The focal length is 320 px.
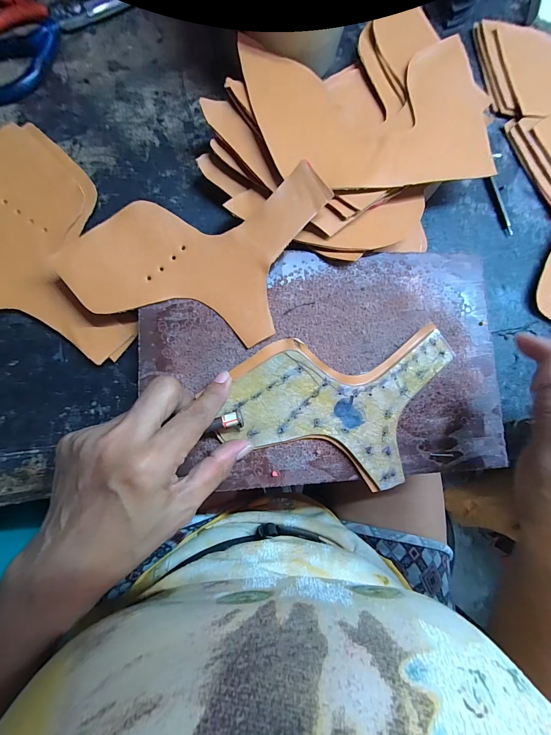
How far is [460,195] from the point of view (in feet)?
1.005

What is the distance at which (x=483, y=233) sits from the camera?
1.000 ft

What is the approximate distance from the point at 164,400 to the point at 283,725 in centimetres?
14.8

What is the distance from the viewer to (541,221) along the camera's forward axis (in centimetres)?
31.6

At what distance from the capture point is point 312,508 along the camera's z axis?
1.113ft

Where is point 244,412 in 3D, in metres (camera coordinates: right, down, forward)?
(-0.022, 0.032, 0.227)

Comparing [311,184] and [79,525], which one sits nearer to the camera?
[79,525]

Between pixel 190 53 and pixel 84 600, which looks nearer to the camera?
pixel 84 600

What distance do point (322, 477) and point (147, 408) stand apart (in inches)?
5.25

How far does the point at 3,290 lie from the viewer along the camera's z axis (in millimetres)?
234

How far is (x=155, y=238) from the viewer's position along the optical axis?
232 mm

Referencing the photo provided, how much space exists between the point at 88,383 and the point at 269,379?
0.137 m

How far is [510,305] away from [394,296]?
5.12 inches

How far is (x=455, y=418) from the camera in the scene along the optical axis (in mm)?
253

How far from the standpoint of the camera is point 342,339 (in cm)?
24.9

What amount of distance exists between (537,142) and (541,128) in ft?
0.042

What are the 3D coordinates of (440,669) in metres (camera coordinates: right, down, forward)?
(0.069, 0.127, 0.134)

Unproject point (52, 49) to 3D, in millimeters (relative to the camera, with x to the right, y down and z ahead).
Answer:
(-186, -265, 265)

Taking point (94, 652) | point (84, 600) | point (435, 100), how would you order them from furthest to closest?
point (435, 100) > point (84, 600) > point (94, 652)

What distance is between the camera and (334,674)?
12.9cm

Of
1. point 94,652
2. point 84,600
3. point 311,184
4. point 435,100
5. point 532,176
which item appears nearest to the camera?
point 94,652

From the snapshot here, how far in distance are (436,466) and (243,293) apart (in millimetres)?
199

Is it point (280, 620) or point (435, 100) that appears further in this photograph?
point (435, 100)
